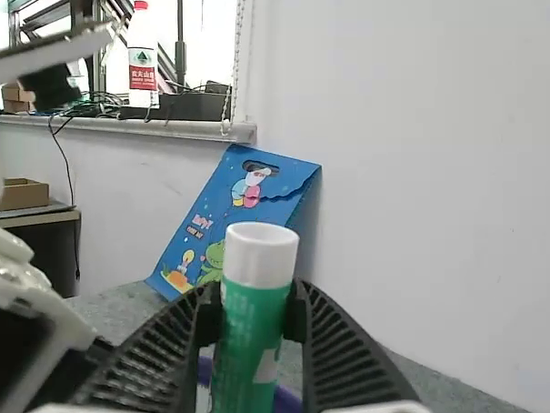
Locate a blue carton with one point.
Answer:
[243,219]

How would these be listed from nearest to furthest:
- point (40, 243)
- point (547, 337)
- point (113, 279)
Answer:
point (547, 337)
point (113, 279)
point (40, 243)

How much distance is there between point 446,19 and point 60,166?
1.12m

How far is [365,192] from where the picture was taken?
0.51 m

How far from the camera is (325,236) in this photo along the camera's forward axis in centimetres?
56.2

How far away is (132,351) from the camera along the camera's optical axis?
0.285ft

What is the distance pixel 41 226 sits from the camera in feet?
3.70

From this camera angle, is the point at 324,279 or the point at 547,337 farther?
the point at 324,279

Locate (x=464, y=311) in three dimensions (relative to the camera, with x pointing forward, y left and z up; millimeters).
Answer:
(442, -204, -114)

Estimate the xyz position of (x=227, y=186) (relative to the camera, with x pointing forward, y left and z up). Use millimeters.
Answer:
(630, 73, 30)

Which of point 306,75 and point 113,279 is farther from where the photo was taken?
point 113,279

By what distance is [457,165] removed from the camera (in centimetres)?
43.4

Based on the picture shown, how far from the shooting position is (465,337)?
44.3cm

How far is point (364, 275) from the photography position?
52.4 centimetres

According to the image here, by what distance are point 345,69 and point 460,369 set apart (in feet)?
1.24

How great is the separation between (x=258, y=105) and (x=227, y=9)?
0.30 m

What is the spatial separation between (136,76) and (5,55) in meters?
0.87

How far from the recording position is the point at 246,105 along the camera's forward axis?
2.117 feet
